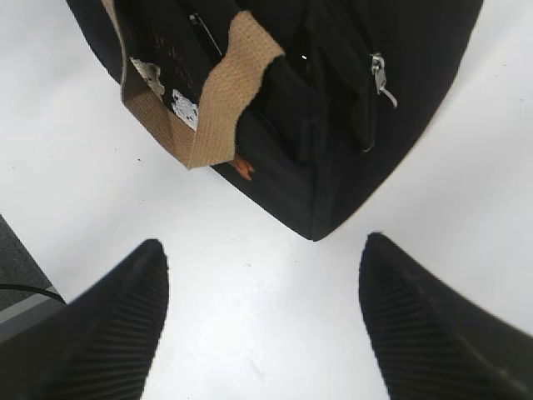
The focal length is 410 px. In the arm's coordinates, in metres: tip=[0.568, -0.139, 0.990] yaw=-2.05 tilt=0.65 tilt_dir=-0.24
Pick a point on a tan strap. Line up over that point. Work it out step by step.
Tan strap: pixel (231, 85)
Where the gripper would land: (309, 267)
Error right in the image ≈ -0.027 m
Error up in the image ≈ 0.094 m
Image right, in the arm's axes = (cos(yaw), sin(yaw)) = (cos(-2.05), sin(-2.05)) = (-0.461, -0.887)
Image up, in the arm's axes = (-sin(yaw), cos(yaw)) = (0.887, -0.461)
Move = error right * image right + error up * image up = -0.027 * (-0.461, -0.887) + 0.094 * (0.887, -0.461) = (0.096, -0.019) m
Goal = tip + move = (0.568, -0.139) + (0.096, -0.019) = (0.664, -0.158) m
Distance to move = sqrt(0.096^2 + (-0.019)^2) = 0.098 m
Lined up before moving (within 0.02 m)? 0.098 >= 0.02, so no
